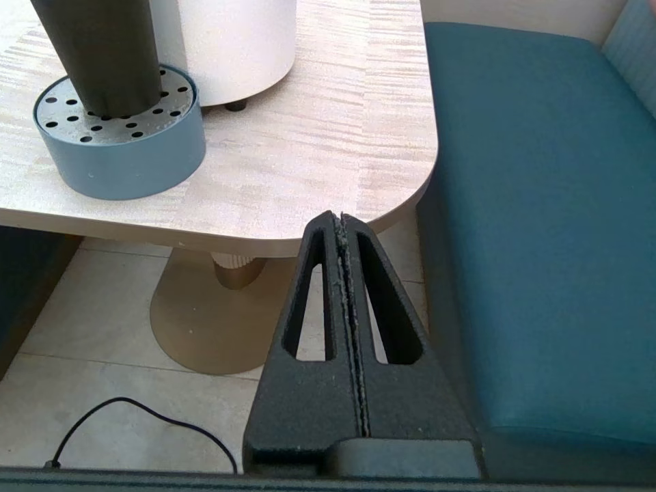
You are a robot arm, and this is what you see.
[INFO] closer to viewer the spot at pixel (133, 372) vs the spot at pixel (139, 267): spot at pixel (133, 372)
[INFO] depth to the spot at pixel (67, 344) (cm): 100
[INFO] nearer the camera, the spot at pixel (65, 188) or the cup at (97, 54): cup at (97, 54)
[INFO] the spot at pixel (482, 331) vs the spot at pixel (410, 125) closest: spot at pixel (410, 125)
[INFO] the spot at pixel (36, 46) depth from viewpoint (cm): 46
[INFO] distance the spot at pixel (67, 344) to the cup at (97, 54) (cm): 93
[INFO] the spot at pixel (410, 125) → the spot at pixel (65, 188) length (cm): 30
